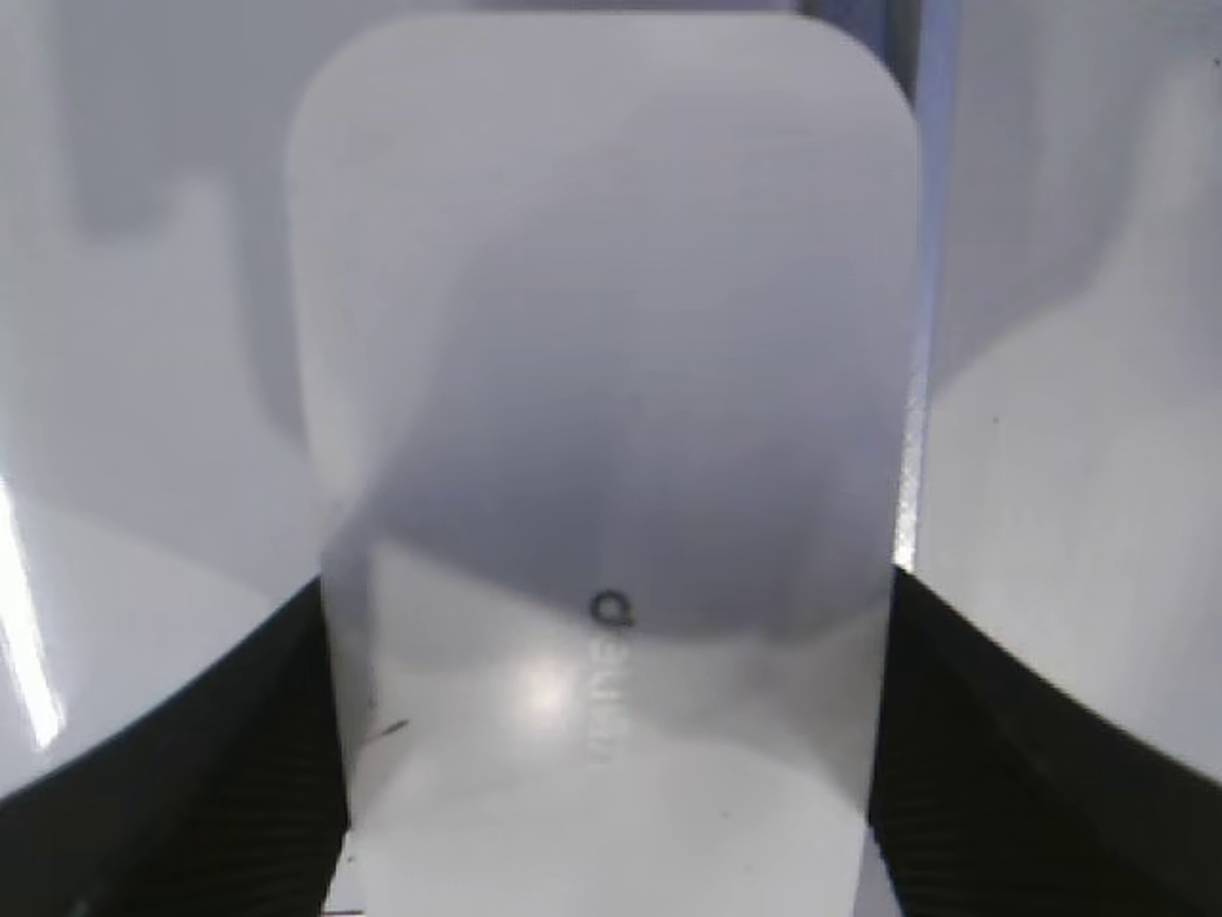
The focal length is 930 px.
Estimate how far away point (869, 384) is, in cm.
9.2
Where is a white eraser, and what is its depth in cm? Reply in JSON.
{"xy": [602, 440], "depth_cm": 9.2}
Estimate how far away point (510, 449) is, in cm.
9.2
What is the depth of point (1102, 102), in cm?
12.8
